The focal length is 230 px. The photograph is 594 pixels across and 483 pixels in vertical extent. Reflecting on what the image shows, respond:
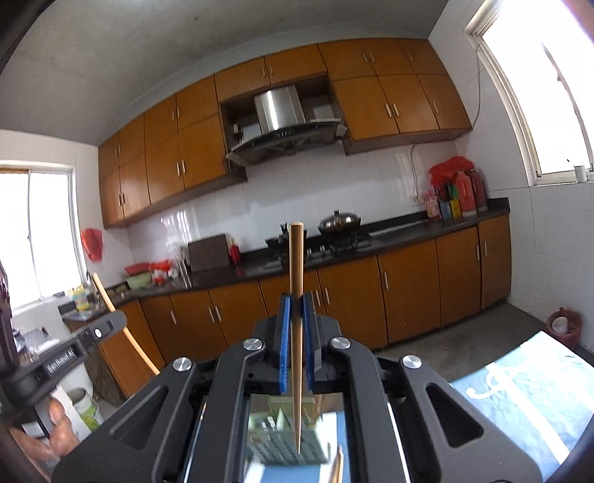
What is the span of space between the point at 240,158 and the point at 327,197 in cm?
77.0

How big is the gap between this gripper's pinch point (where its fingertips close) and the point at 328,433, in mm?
393

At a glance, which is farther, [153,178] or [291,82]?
[153,178]

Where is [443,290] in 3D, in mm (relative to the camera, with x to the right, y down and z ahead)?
(987, 328, 1288)

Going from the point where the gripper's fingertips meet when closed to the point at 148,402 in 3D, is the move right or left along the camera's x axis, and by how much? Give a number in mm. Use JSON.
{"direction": "left", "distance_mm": 47}

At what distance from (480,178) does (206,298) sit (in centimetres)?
227.8

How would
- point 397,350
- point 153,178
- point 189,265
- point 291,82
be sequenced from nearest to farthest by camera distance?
point 397,350, point 291,82, point 153,178, point 189,265

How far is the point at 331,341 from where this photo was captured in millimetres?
79

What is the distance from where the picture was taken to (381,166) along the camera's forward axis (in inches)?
70.35

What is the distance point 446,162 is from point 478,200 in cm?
45.0

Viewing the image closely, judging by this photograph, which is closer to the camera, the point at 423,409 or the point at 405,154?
the point at 423,409

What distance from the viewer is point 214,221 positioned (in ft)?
6.602

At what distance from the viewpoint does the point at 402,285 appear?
51.93 inches

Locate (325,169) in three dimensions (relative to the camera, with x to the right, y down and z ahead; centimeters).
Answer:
(24.3, -60.0, 184.8)

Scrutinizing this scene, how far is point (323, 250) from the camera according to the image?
59.64 inches

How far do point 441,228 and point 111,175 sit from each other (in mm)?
2948

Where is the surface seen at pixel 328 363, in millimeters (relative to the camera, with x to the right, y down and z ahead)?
(11, 43, 73)

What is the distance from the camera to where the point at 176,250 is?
6.634 feet

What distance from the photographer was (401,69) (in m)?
1.320

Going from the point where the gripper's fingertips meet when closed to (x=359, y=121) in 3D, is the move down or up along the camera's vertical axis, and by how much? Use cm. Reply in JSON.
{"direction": "up", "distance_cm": 88.6}

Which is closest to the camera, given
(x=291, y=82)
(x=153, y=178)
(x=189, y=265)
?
(x=291, y=82)

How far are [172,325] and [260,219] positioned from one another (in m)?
1.175

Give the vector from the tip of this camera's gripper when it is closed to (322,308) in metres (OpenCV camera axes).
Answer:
(0.162, 0.381, 1.263)

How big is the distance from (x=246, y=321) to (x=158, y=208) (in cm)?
133.8

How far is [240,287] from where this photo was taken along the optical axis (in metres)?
1.433

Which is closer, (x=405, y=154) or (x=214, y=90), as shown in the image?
(x=214, y=90)

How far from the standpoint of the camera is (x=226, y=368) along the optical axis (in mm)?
64
